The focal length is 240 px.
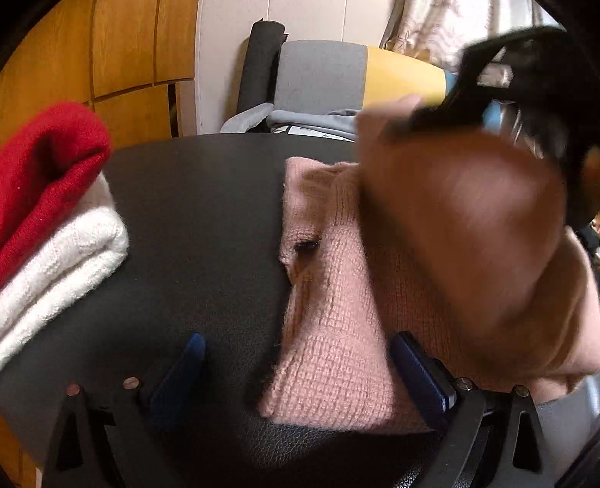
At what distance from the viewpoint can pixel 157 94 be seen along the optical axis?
726mm

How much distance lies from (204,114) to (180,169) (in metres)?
1.19

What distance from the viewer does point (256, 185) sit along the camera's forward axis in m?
0.27

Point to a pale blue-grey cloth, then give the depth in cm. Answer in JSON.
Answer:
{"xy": [312, 120], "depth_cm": 78.4}

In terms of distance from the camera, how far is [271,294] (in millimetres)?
150

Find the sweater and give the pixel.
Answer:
[335,341]

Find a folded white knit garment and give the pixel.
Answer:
(56, 271)

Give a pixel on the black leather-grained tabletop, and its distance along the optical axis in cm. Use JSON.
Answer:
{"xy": [206, 226], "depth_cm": 20.1}

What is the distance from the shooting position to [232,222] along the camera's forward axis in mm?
207

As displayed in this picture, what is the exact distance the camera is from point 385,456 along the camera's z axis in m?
0.07

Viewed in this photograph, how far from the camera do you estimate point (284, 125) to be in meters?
0.81

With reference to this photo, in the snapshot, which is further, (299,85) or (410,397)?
(299,85)

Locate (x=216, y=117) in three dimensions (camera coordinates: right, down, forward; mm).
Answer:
(-490, -766, 1196)

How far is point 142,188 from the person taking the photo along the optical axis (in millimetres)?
260

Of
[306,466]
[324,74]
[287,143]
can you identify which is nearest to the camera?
[306,466]

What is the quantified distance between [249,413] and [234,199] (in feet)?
0.66

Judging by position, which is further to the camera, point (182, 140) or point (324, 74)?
point (324, 74)

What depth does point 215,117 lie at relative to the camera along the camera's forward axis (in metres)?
1.20

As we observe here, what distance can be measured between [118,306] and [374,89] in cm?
109.4

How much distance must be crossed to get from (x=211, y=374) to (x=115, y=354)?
0.07 m

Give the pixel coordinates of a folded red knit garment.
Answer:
(41, 165)

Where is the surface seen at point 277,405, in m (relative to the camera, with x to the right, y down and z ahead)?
(-0.009, 0.061, 0.075)
